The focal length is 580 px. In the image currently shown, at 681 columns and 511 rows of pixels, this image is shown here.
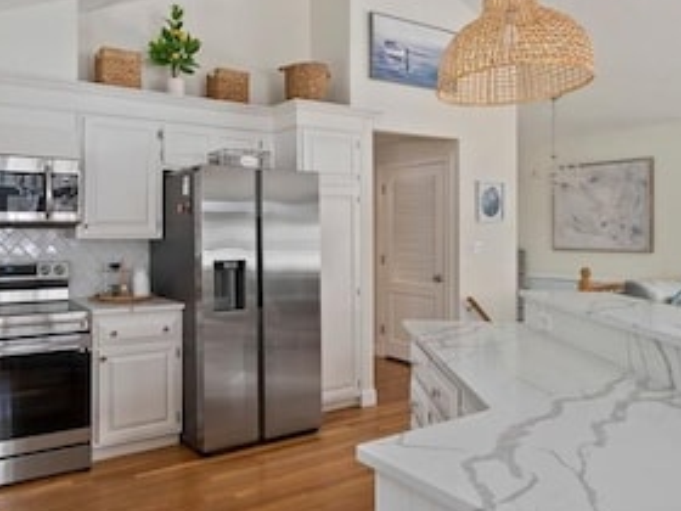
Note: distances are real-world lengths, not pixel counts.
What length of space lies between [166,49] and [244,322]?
185 centimetres

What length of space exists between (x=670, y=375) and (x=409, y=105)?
3.38 metres

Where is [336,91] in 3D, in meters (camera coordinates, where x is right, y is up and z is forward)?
(-0.09, 1.27, 4.53)

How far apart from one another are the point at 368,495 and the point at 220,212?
171 cm

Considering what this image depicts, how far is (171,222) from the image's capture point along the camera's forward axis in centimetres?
352

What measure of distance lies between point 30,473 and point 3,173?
1.62 meters

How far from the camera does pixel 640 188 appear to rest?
23.5 feet

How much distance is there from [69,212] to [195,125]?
108cm

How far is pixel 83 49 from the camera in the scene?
3.52 metres

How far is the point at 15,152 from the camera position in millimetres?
2916

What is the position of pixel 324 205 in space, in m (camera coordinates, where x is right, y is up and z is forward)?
(-0.17, 0.36, 4.20)

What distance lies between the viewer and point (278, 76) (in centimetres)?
456

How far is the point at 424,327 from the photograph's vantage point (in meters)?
2.84

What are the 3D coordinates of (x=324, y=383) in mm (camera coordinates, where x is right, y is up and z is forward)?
(-182, -901, 4291)

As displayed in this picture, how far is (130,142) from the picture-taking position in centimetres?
342

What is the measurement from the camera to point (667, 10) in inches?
205

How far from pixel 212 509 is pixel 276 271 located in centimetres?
145

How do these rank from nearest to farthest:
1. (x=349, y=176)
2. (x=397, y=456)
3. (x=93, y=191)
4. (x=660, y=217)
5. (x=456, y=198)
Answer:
(x=397, y=456), (x=93, y=191), (x=349, y=176), (x=456, y=198), (x=660, y=217)

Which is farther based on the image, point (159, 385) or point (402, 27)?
point (402, 27)

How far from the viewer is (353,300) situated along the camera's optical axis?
175 inches

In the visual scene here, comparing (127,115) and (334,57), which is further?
(334,57)

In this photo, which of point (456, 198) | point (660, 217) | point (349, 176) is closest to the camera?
point (349, 176)

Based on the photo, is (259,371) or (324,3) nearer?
(259,371)
